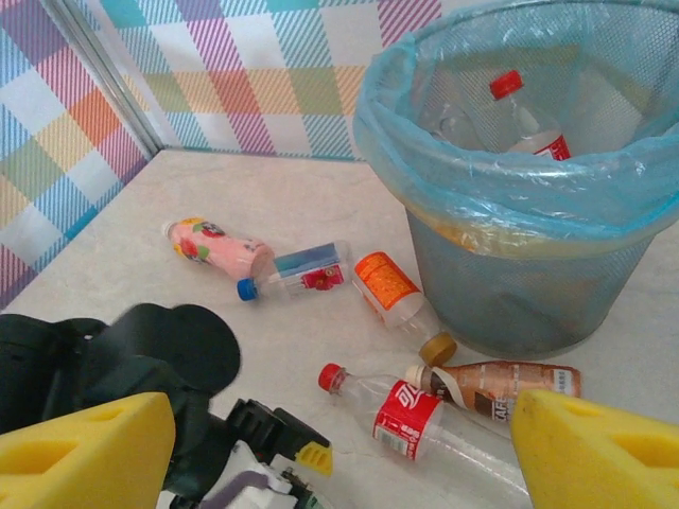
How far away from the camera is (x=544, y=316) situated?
386mm

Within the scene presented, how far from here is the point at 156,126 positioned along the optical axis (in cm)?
95.4

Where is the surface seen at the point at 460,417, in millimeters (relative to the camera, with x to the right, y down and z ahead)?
(118, 150, 386)

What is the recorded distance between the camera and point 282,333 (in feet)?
1.804

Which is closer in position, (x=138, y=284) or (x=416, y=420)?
(x=416, y=420)

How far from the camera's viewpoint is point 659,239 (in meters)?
0.513

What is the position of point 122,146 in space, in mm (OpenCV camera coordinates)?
(-479, -247, 936)

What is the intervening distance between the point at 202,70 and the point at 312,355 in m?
0.579

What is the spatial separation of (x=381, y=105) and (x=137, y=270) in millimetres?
547

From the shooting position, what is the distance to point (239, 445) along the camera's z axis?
0.937ft

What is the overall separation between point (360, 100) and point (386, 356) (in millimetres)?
294

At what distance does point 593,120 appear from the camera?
0.426 metres

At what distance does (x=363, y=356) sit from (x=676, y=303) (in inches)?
13.92

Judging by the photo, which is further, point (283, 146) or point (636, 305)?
point (283, 146)

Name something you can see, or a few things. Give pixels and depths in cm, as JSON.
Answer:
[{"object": "red-capped bottle", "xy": [525, 117], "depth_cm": 45.5}, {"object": "red-label bottle", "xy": [414, 416], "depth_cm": 38.3}, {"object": "grey bin", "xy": [509, 286], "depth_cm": 36.5}]

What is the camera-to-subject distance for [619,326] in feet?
1.492

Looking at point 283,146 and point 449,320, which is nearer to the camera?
point 449,320

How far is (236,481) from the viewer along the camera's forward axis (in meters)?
0.260
